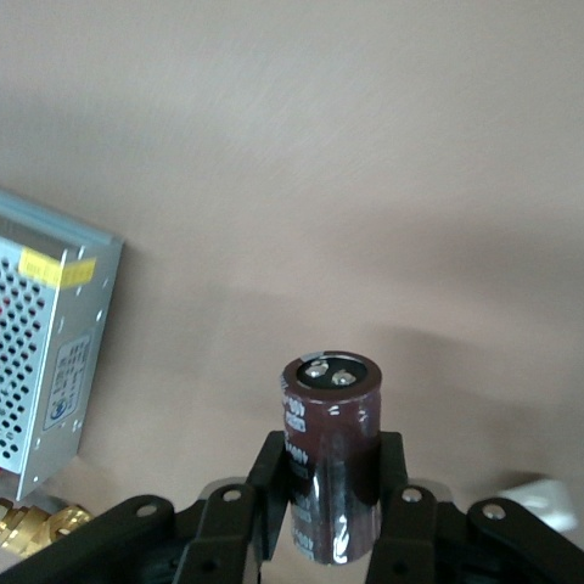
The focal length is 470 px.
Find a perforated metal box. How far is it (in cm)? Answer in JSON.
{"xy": [31, 335], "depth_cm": 20.5}
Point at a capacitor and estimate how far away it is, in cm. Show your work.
Location: (330, 456)
Opposite edges: (290, 457), (378, 457)
Span in the image = 378 - 290 = 88 px
True span ≈ 2.7 cm
Depth = focal length × true span / span in the image = 470 × 2.7 / 88 = 14.4 cm
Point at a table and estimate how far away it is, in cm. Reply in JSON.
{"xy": [456, 183], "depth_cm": 19.8}
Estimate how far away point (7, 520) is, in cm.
25.1
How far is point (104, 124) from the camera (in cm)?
21.3
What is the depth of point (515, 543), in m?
0.098
